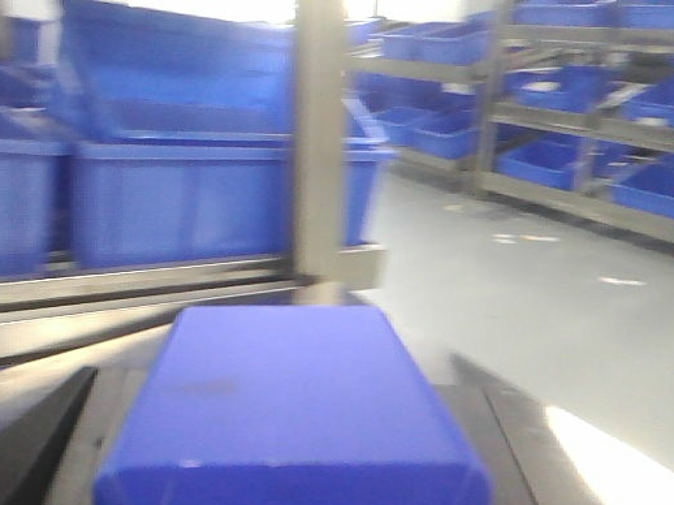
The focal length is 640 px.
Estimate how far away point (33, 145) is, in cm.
71.2
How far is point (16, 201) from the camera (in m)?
0.728
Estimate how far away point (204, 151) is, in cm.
80.1
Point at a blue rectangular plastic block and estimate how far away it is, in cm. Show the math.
Position in the image: (290, 467)
Endpoints: (103, 465), (483, 465)
Size in the image = 483 − 103 = 380 px
Actual size ≈ 4.1 cm
Distance = focal length × actual size ÷ size in the image = 640 × 4.1 ÷ 380 = 6.9 cm
